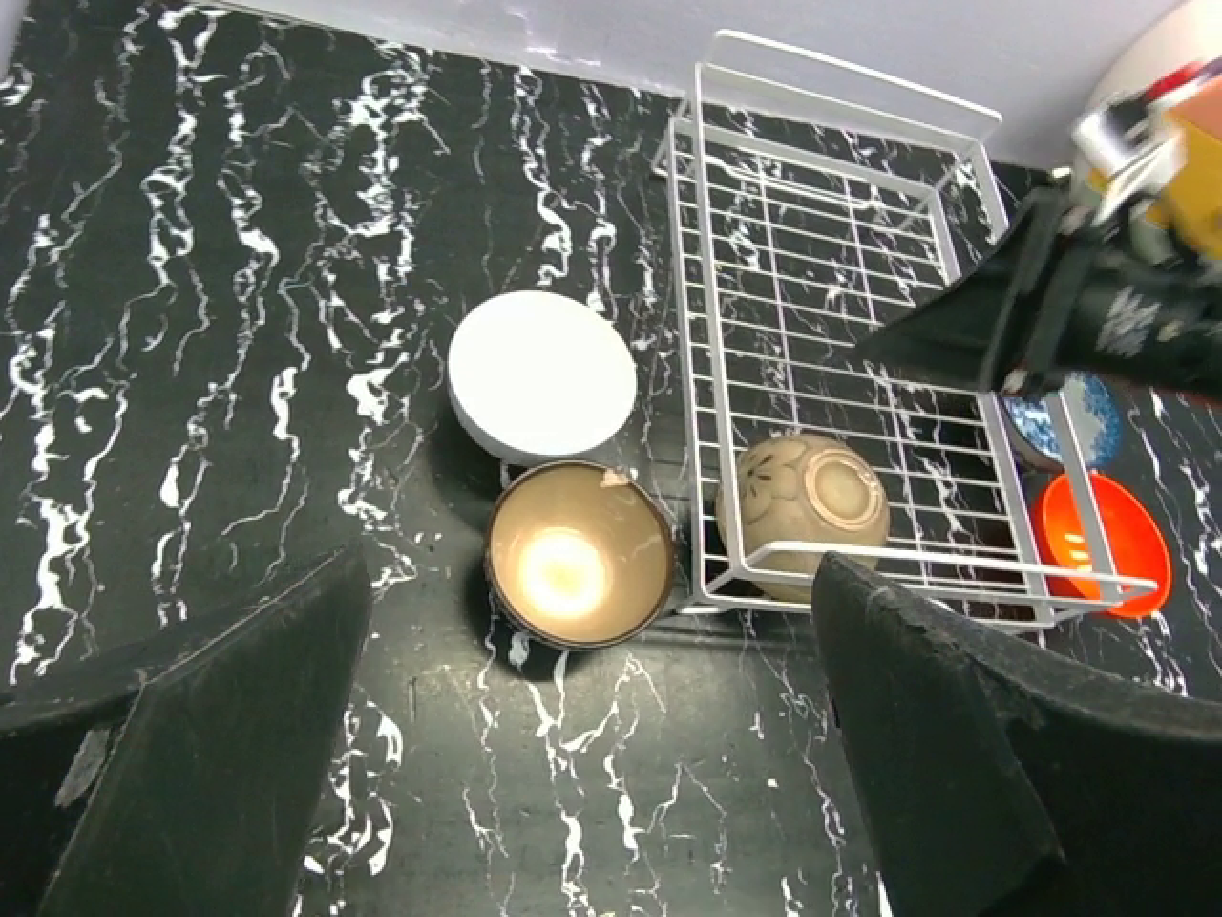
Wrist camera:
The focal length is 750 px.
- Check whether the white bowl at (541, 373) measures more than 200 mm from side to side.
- no
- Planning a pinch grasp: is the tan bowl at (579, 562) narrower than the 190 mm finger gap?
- yes
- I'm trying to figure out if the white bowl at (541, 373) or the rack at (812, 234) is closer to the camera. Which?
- the white bowl
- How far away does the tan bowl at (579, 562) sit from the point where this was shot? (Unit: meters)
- 0.472 m
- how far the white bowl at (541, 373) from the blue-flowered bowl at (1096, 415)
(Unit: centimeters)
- 47.9 cm
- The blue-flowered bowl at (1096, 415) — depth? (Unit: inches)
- 24.4 in
